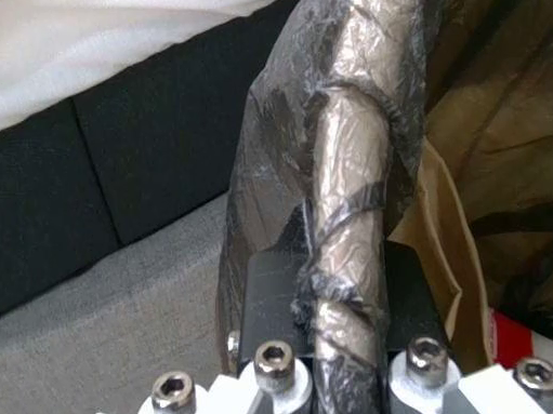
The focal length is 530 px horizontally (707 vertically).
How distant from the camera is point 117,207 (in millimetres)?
458

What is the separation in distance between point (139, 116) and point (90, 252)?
0.352ft

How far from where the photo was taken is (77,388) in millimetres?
499

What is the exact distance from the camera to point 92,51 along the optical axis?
36.8 cm

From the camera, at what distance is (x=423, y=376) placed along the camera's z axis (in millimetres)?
95

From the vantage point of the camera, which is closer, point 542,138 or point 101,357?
point 542,138

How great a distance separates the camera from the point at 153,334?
0.495 meters

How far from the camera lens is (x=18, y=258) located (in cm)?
43.3

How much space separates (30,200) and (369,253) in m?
0.376

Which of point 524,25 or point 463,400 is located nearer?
point 463,400

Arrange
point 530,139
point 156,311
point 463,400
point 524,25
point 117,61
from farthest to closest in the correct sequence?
point 156,311, point 117,61, point 530,139, point 524,25, point 463,400

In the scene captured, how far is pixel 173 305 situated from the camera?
19.22 inches

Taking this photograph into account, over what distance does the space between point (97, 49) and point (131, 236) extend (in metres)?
0.150

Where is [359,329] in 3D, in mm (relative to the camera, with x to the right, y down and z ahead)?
(15, 17, 99)

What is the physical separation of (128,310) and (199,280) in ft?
0.215

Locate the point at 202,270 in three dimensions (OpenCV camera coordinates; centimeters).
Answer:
(-6.7, 4.4, 48.3)

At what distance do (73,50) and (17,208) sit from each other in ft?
0.378

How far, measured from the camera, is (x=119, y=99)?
0.411m

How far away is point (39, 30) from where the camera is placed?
33.8cm

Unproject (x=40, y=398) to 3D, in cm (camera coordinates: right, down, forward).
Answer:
(-21.8, 13.3, 49.2)

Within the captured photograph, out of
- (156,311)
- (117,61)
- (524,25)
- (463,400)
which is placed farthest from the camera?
(156,311)

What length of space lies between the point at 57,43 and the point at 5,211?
119 millimetres

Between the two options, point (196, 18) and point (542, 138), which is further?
point (196, 18)
